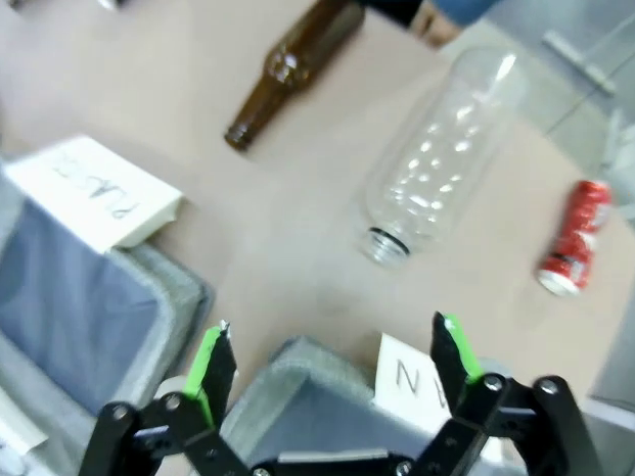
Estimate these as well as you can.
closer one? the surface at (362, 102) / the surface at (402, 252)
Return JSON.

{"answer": "surface at (402, 252)"}

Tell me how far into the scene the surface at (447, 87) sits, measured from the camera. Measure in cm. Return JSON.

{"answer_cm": 33.4}

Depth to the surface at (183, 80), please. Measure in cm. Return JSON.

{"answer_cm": 34.9}

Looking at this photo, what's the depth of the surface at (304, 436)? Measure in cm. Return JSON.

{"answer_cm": 32.0}

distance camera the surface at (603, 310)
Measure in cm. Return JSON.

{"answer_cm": 36.7}

